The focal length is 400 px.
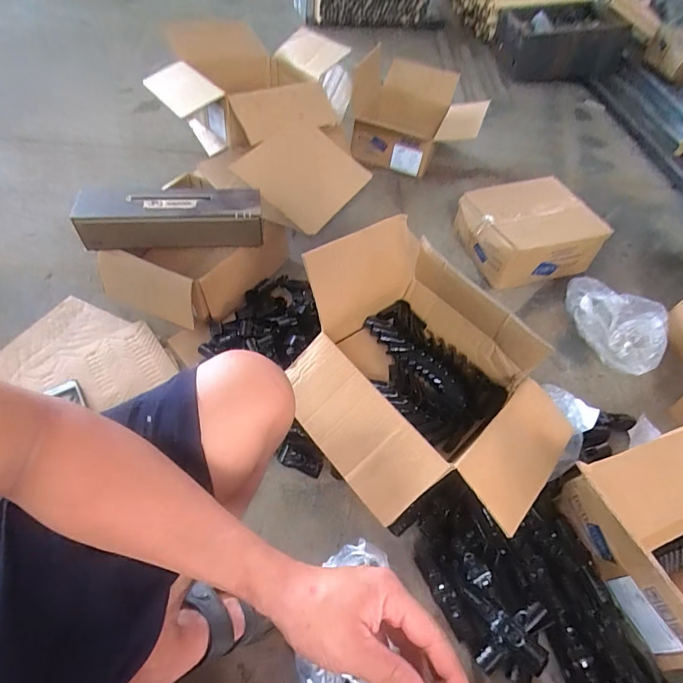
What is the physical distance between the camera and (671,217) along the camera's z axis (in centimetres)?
159.0

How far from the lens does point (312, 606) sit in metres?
0.302

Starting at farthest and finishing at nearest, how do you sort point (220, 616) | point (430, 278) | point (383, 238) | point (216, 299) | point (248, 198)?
point (216, 299)
point (248, 198)
point (430, 278)
point (383, 238)
point (220, 616)

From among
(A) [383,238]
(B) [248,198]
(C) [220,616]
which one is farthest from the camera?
(B) [248,198]

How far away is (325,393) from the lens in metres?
0.688

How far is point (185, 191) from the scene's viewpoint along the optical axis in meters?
0.961

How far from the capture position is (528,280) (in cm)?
115.2

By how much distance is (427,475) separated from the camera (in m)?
0.622

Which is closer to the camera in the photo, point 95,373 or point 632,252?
point 95,373

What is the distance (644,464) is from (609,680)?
1.096 feet

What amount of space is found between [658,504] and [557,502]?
151mm

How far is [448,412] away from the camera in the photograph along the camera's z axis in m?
0.750

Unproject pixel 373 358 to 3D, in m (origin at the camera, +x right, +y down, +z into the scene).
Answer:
(0.065, 0.035, 0.827)

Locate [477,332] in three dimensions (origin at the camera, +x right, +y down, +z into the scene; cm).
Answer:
(28.0, -1.8, 83.3)

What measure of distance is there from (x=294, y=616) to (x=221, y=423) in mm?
189

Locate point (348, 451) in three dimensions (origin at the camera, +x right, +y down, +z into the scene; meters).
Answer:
(0.012, 0.177, 0.651)

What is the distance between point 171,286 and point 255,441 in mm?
632

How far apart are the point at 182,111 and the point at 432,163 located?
885 mm

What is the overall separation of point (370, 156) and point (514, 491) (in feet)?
3.981

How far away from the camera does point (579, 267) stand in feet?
3.950

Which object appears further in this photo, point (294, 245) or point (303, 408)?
point (294, 245)

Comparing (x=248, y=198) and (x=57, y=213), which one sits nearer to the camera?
(x=248, y=198)

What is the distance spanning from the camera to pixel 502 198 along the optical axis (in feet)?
4.116
